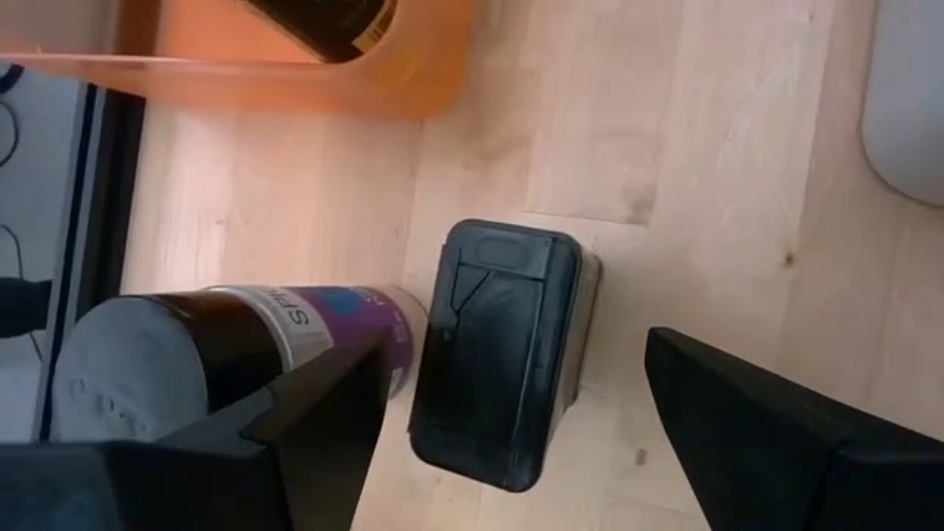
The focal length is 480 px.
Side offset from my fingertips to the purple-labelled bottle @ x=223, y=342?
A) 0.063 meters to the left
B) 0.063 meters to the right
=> A
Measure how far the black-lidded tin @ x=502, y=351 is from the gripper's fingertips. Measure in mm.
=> 11 millimeters
